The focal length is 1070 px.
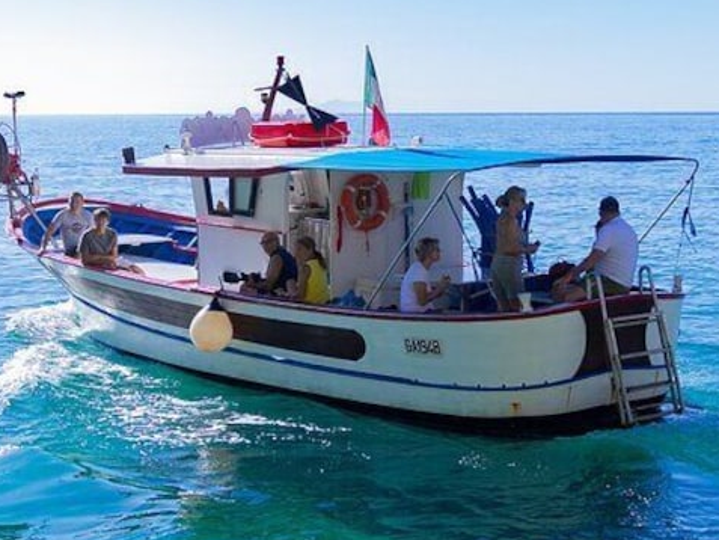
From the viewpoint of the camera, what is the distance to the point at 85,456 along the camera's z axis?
1197 cm

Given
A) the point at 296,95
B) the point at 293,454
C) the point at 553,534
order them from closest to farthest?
the point at 553,534 < the point at 293,454 < the point at 296,95

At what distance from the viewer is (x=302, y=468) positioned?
1140 cm

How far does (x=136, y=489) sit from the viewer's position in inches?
432

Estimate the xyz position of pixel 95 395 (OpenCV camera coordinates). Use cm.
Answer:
(-349, 166, 1421)

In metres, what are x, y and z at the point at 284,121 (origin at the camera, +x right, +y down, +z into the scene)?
(-1.08, -2.13, 15.22)

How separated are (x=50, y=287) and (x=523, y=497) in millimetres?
16039

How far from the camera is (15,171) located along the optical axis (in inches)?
714

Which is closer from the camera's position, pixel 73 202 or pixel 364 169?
pixel 364 169

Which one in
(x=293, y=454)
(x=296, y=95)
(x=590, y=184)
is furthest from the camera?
(x=590, y=184)

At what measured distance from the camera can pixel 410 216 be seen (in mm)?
13317

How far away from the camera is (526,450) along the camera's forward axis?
1162cm

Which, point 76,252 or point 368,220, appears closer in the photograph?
point 368,220

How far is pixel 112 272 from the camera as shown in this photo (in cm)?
1485

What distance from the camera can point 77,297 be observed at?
16255 millimetres

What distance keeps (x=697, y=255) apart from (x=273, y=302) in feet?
56.7

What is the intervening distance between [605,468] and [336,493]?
2.82 m

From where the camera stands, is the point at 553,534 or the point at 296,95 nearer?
the point at 553,534

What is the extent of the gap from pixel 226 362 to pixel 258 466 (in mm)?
2453

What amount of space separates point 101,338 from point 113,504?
582cm

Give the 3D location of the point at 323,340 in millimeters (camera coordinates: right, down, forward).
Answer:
(-421, 810, 12463)

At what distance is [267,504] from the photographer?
10500 millimetres

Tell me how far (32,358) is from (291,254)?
570 centimetres
